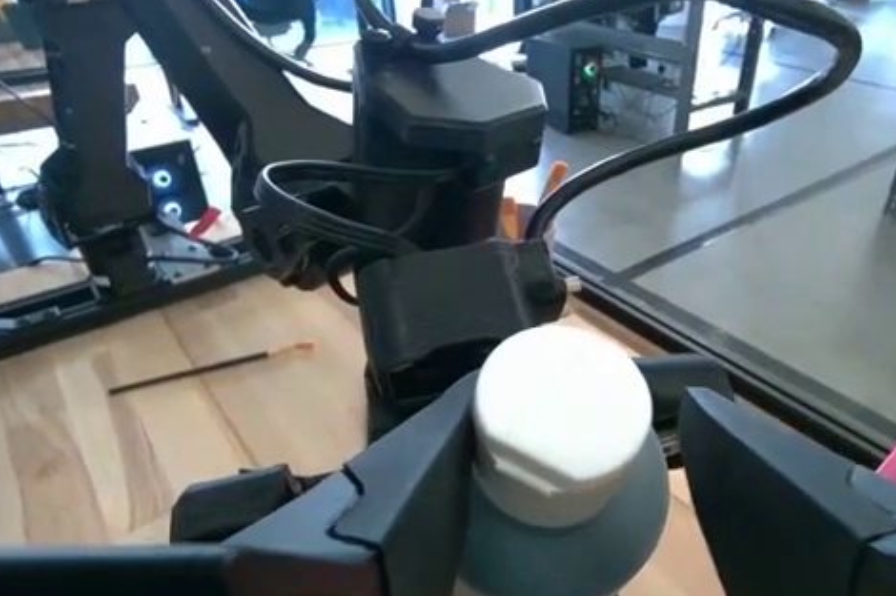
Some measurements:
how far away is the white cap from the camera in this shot 9 cm
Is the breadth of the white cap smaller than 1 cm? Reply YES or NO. NO
